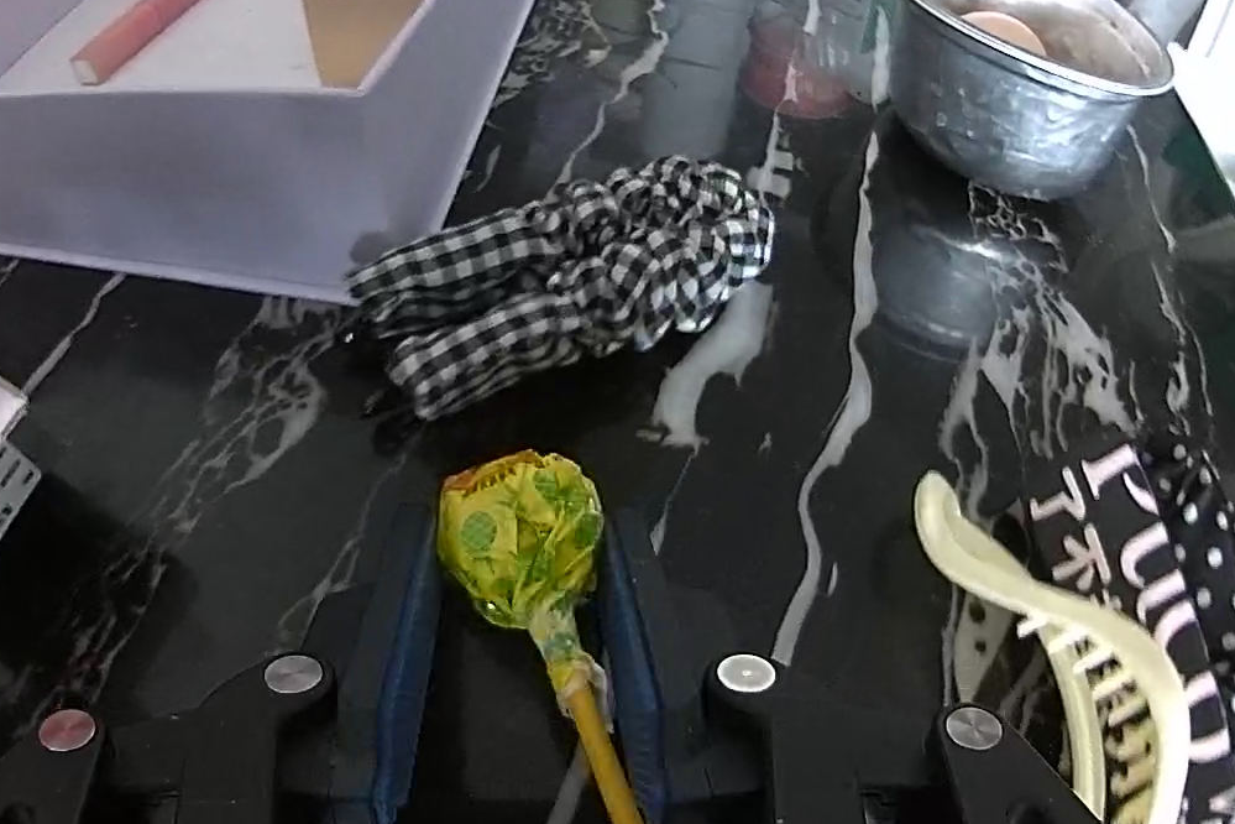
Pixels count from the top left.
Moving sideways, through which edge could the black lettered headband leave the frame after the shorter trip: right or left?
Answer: right
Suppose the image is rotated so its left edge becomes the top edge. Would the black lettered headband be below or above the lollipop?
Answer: below
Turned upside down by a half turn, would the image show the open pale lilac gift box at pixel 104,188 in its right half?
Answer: yes
